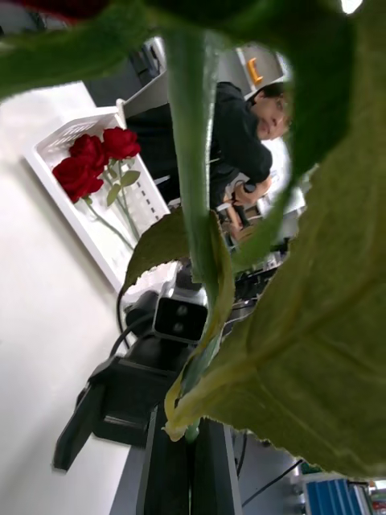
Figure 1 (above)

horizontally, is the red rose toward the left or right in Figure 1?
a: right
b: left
b
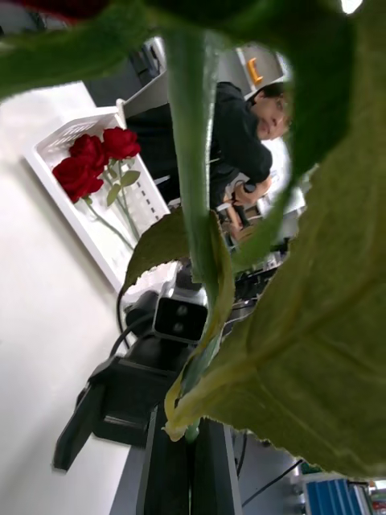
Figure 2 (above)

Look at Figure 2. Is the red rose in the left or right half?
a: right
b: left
b
